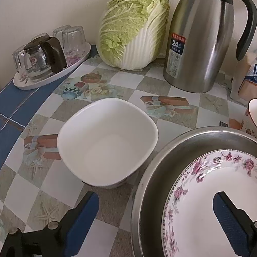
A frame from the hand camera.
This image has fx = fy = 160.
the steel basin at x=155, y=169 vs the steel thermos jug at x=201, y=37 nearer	The steel basin.
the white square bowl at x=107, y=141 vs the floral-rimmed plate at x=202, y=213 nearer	The floral-rimmed plate.
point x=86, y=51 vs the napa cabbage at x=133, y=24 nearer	The napa cabbage at x=133, y=24.
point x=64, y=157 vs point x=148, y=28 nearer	Point x=64, y=157.
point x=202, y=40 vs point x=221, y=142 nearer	Point x=221, y=142.
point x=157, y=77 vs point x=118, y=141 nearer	Point x=118, y=141.
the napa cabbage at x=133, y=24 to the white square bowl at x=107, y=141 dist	8.7 inches.
